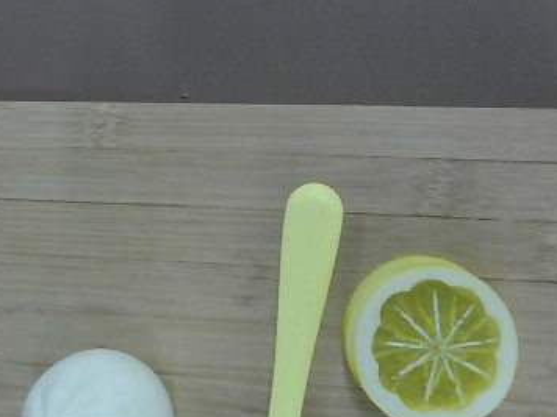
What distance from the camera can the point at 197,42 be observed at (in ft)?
0.99

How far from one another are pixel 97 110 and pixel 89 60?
30 mm

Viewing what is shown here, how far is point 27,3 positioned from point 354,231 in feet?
0.57

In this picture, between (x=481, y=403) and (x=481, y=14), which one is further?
(x=481, y=14)

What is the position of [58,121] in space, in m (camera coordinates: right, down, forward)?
(-0.091, -0.036, 0.294)

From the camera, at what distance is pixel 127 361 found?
0.28 metres

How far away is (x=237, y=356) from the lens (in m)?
0.29

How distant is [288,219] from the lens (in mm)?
280

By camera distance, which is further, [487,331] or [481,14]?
[481,14]

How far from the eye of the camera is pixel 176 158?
0.29m

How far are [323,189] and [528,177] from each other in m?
0.08

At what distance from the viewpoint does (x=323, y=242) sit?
278 mm

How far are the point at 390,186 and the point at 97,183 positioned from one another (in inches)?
4.63

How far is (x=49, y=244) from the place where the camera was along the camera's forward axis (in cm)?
29.4

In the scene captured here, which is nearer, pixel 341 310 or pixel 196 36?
pixel 341 310

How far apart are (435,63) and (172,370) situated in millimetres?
163

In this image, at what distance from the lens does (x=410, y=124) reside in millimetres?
280

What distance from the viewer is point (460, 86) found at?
0.962 feet

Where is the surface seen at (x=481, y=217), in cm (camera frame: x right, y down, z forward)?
(7.6, 0.3, 27.8)

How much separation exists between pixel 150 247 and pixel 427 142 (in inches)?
4.59

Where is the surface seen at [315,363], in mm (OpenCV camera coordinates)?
(14, 59, 284)
